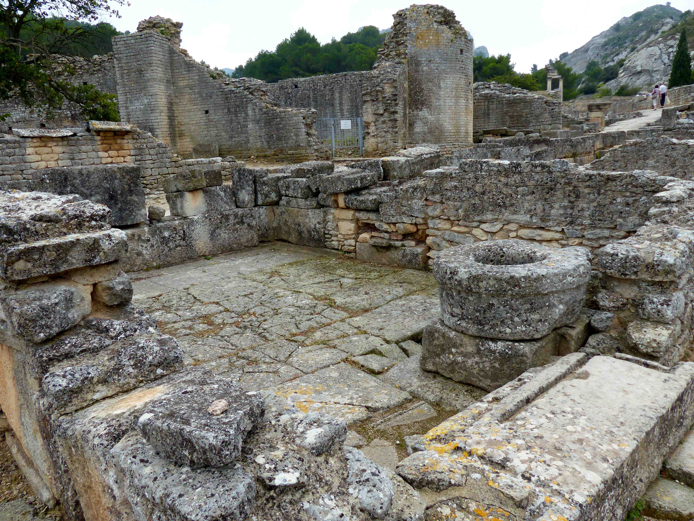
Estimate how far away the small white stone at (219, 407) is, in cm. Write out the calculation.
Edge pixels: (209, 413), (226, 401)
True span: about 6.3 cm
Apparent span = sqrt((226 - 209)^2 + (413 - 401)^2) = 21 px
Focal length: about 490 px
Distance = focal length * true span / apparent span = 490 * 6.3 / 21 = 147.0 cm
